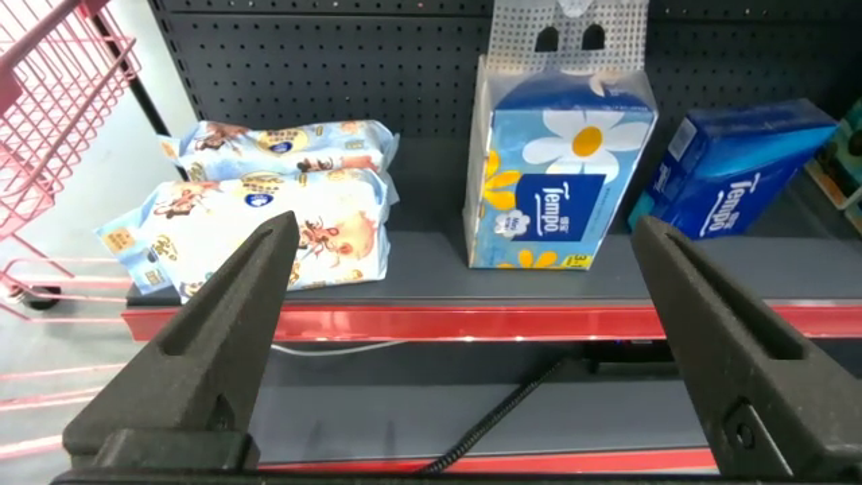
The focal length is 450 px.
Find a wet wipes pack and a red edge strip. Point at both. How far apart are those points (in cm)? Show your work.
Wet wipes pack: at (222, 152), depth ≈ 44.8 cm
Red edge strip: at (337, 322), depth ≈ 45.8 cm
Gap across the image ≈ 20.7 cm
Depth gap = 45.8 − 44.8 = 1.0 cm
Straight-line distance = √(gap across the image² + depth gap²) = √(20.7² + 1.0²) = 20.7 cm
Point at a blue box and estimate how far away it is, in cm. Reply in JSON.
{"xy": [737, 152], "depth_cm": 42.9}
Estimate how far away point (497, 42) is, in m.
0.35
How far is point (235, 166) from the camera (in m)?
0.45
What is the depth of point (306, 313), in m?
0.45
